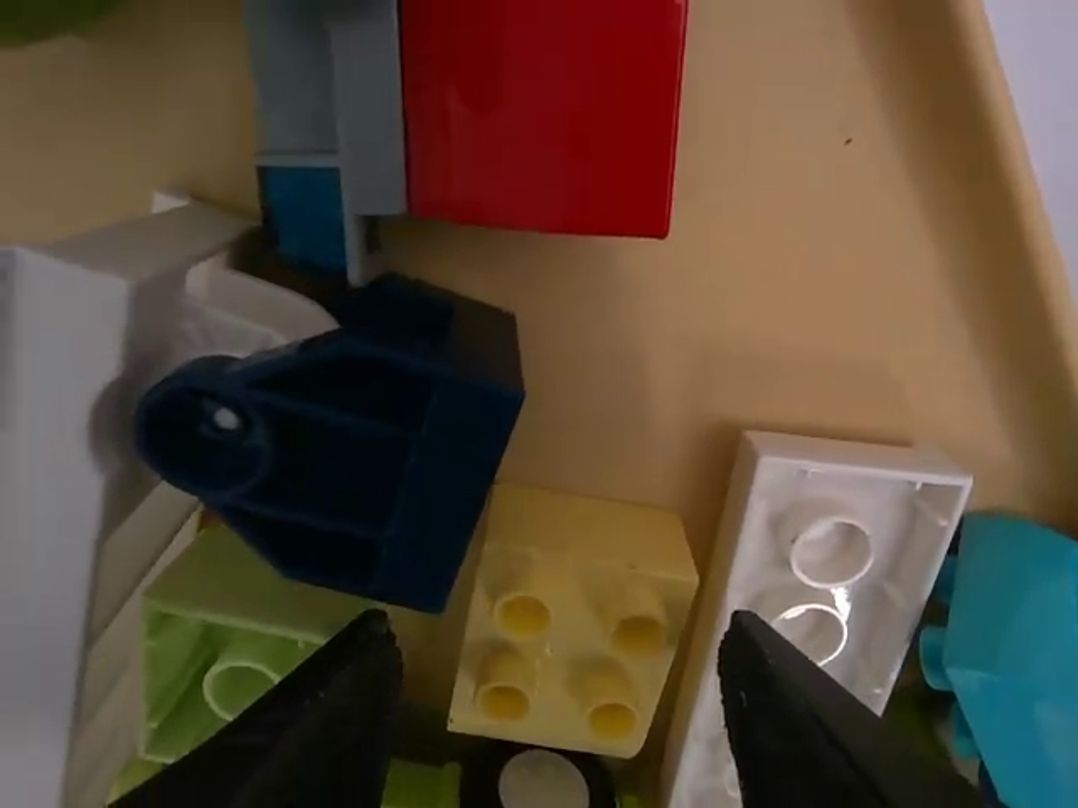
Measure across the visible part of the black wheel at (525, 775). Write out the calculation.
True span ≈ 2.8 cm
Opposite edges: (462, 775), (608, 775)
Span in the image = 608 - 462 = 146 px
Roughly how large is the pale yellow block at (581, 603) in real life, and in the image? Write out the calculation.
True span ≈ 4.1 cm
Opposite edges: (555, 746), (601, 501)
Span in the image = √((601 - 555)² + (746 - 501)²) = 249 px
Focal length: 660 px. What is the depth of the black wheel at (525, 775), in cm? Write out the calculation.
Depth = focal length · true span / span in the image = 660 · 2.8 / 146 = 12.7 cm
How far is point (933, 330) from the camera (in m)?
0.100
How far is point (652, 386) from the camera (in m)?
0.105
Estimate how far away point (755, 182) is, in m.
0.093
